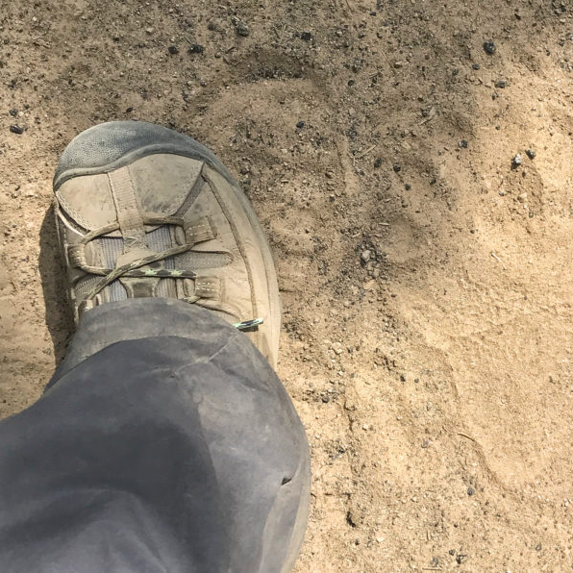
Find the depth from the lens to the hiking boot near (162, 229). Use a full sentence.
From the lens, the hiking boot near (162, 229) is about 432 mm away.
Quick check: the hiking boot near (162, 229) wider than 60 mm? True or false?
true
